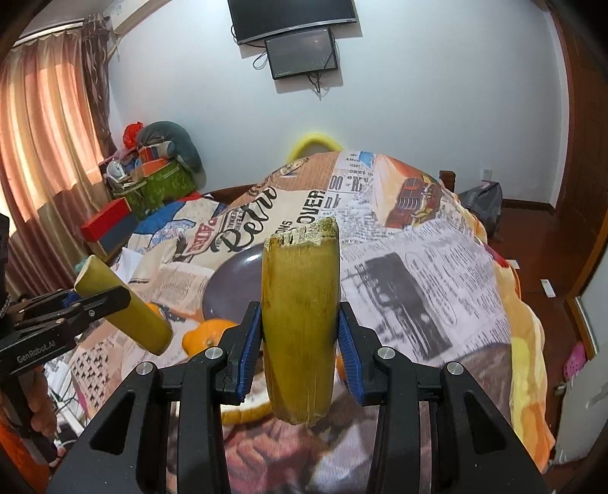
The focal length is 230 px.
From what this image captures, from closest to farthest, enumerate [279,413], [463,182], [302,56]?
[279,413] → [302,56] → [463,182]

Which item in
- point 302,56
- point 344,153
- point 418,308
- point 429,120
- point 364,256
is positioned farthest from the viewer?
point 429,120

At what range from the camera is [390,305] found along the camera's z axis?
0.27 metres

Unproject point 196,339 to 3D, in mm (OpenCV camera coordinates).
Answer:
(-96, 83, 200)

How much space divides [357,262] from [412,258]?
86mm

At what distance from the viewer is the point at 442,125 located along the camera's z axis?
44.27 inches

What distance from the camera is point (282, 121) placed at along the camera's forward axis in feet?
4.42

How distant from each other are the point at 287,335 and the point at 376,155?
70.9 centimetres

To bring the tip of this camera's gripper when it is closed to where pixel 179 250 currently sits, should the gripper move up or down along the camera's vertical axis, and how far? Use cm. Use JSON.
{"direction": "up", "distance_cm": 4.1}

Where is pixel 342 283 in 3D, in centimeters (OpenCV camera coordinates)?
(6.2, 4.2, 31.0)

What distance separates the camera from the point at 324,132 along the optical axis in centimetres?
134.9

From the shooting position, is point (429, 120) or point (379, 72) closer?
point (379, 72)

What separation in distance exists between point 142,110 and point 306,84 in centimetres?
136.9

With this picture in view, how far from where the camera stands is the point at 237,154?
5.064 feet

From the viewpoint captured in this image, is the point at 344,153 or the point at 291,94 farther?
the point at 291,94

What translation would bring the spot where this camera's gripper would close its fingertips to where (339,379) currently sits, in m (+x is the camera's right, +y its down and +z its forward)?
(0.040, 0.088, 0.075)

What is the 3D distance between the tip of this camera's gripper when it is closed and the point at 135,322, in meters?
0.14

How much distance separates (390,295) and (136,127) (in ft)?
7.01

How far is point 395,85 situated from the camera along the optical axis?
105.0 cm

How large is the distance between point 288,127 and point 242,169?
46.8 cm

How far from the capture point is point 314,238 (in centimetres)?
11.0

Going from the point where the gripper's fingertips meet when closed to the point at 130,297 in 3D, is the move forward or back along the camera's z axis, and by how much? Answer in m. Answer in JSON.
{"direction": "forward", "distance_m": 0.019}

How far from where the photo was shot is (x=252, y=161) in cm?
156.4

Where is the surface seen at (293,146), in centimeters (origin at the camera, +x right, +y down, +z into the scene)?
(-1.9, -70.0, 144.7)

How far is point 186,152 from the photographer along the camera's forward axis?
4.813ft

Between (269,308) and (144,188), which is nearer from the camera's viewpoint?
(269,308)

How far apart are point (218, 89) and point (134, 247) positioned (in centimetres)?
116.3
